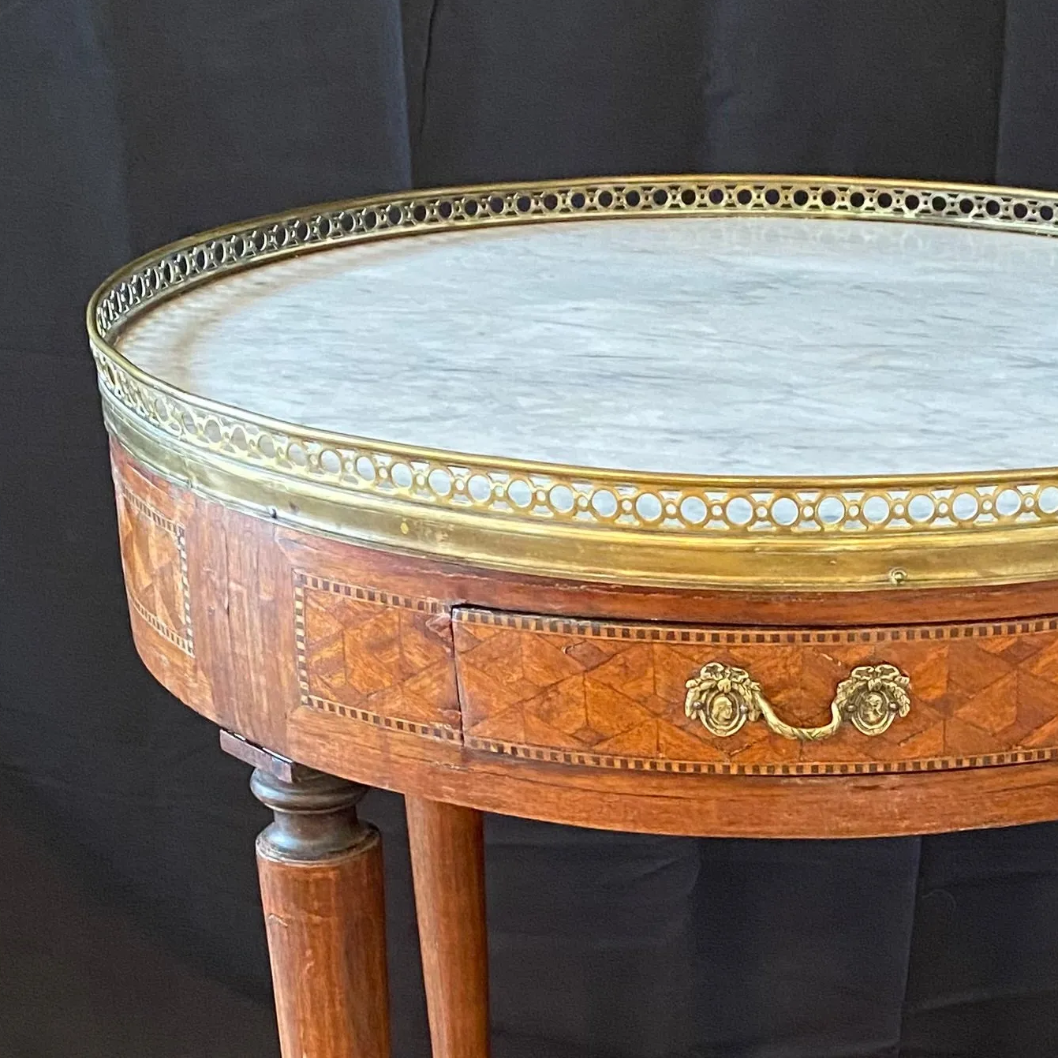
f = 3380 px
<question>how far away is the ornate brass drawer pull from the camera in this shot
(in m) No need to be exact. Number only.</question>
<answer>1.4</answer>
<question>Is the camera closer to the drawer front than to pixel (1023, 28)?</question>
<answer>yes</answer>
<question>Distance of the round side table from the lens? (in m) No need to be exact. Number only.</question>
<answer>1.4</answer>
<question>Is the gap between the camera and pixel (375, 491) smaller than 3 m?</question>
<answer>yes</answer>
